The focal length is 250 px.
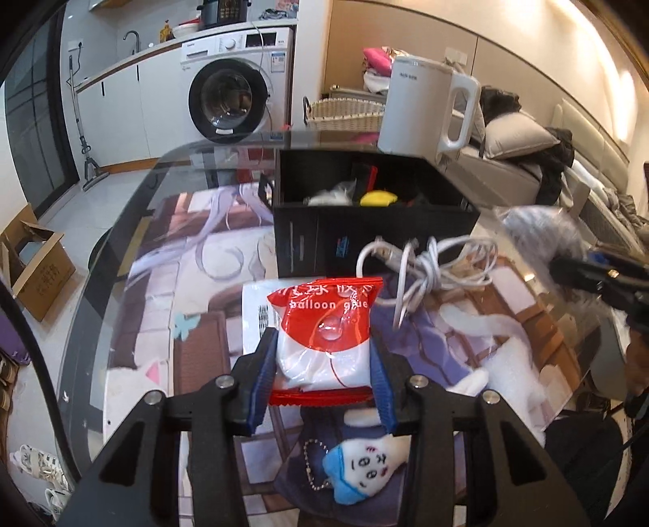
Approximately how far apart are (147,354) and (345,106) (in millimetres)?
1372

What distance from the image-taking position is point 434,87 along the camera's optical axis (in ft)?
1.101

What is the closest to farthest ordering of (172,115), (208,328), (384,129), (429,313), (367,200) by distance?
(208,328) < (429,313) < (367,200) < (384,129) < (172,115)

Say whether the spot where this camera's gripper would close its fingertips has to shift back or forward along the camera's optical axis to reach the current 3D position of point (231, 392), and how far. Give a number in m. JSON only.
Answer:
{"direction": "back", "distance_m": 0.058}

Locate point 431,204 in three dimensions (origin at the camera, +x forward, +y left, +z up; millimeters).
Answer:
(257, -123, 74)

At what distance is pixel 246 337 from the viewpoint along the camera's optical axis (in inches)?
6.60

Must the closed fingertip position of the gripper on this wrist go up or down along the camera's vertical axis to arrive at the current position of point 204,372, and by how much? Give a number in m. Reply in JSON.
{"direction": "down", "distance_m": 0.036}

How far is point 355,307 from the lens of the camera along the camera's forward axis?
0.115 metres

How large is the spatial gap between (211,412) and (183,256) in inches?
7.87

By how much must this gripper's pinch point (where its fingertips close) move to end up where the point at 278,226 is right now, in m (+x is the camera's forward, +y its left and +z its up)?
(0.039, 0.031, 0.065)

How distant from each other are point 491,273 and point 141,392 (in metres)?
0.352

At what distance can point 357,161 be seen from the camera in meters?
0.253

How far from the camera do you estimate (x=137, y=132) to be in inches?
45.76

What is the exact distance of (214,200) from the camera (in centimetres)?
29.2

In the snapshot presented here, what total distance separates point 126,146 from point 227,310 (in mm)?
1968

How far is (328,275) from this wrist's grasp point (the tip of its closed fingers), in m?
0.087

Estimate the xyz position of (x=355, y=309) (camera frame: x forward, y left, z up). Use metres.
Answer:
(0.115, -0.015, -0.019)

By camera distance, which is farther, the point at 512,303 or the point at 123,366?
the point at 512,303

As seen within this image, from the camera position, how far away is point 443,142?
41.2 centimetres

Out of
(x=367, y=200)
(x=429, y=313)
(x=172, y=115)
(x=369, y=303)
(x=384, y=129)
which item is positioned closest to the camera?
(x=369, y=303)

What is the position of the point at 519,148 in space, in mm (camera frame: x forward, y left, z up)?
(902, -1047, 645)

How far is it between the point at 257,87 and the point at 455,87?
93.9cm

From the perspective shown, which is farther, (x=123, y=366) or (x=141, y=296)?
(x=141, y=296)

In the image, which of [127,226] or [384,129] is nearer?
[127,226]

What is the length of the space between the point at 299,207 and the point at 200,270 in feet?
0.385

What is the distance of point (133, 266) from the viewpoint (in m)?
0.207

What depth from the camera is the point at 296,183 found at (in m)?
0.256
